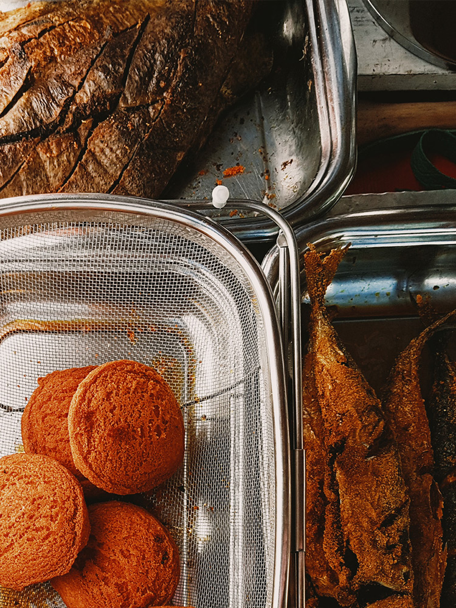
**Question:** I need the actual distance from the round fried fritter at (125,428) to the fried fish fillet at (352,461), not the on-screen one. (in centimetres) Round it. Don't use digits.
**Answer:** Thirteen centimetres

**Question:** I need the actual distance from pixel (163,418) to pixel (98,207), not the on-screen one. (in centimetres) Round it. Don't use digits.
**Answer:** Twelve centimetres

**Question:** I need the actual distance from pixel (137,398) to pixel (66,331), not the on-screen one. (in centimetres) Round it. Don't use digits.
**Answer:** Ten centimetres

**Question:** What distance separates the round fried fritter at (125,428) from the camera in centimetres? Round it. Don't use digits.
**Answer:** Thirty-eight centimetres

